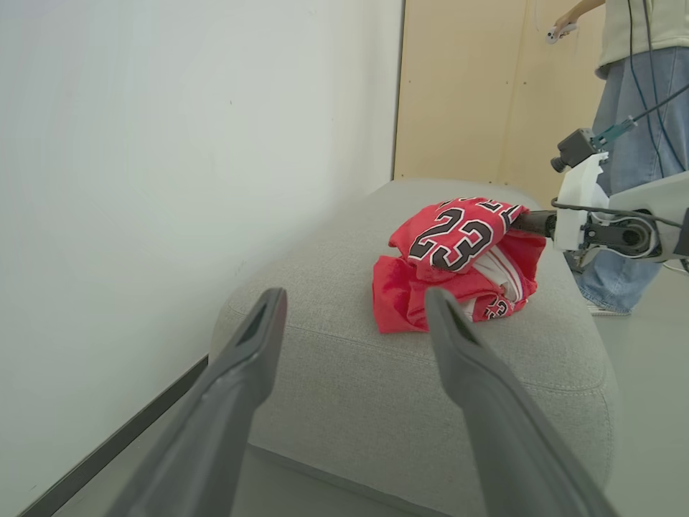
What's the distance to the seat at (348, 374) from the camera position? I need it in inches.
about 17.4 inches
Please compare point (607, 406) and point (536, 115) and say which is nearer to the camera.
point (607, 406)
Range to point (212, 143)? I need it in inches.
about 30.4 inches
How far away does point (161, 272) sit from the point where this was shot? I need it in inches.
about 28.1 inches
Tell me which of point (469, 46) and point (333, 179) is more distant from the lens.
point (469, 46)
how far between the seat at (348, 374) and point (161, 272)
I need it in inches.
about 18.8 inches
